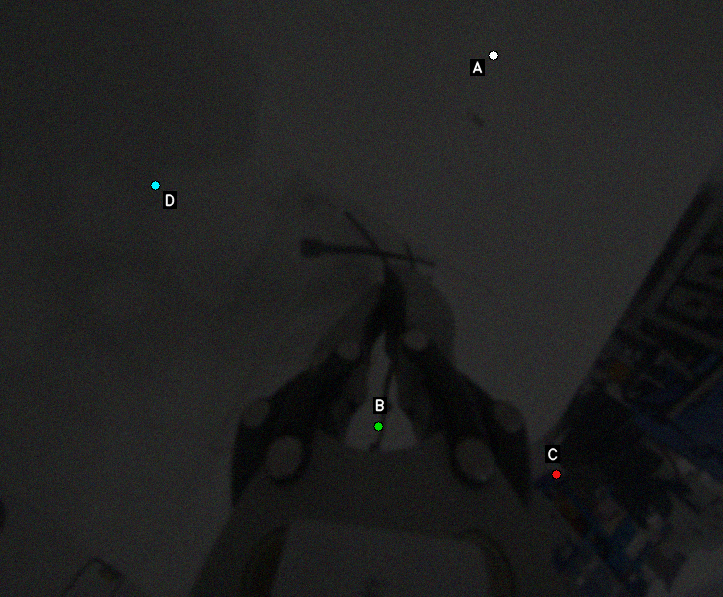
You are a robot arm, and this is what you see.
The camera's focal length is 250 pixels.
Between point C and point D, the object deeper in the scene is point C.
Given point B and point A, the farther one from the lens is point B.
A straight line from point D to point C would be 229.8 in long.
